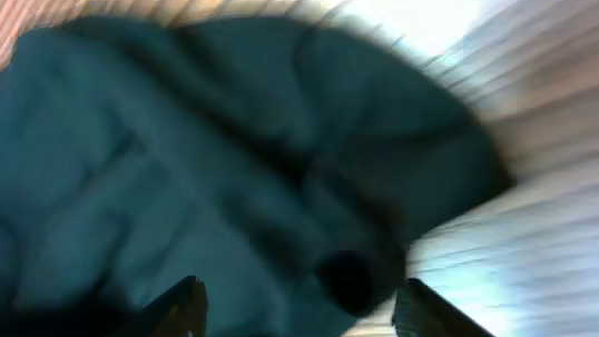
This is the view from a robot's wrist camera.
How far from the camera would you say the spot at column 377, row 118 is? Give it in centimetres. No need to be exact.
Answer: 12 cm.
